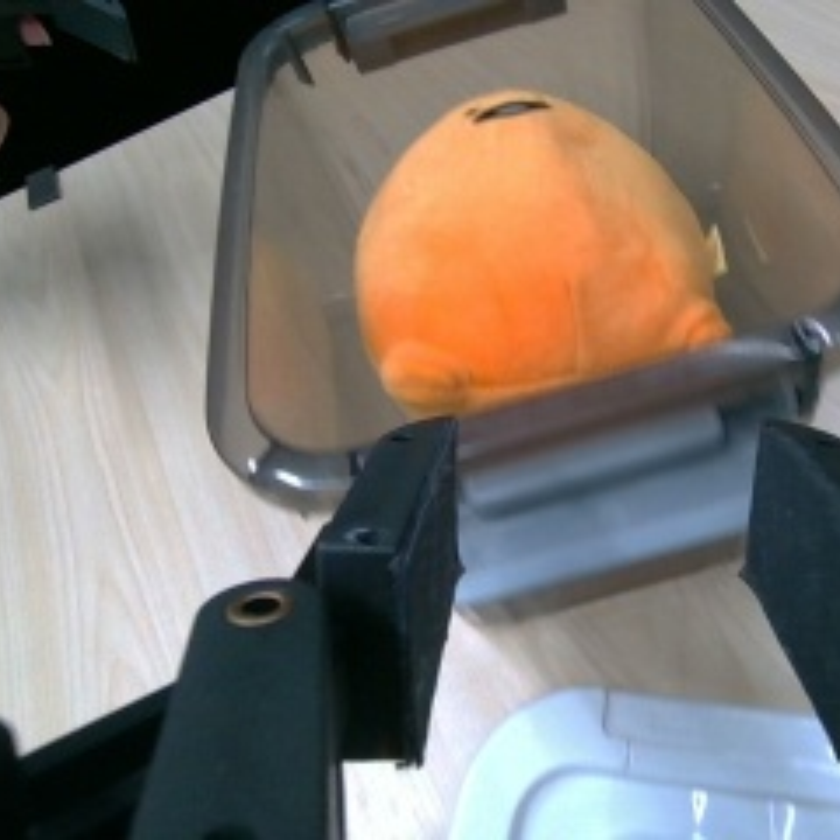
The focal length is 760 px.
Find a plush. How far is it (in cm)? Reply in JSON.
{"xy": [526, 246], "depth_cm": 22.7}
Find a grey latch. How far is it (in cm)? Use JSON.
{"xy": [596, 488], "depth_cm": 16.7}
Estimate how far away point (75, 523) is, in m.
0.334
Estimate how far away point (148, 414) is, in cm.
36.6
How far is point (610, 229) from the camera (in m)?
0.228
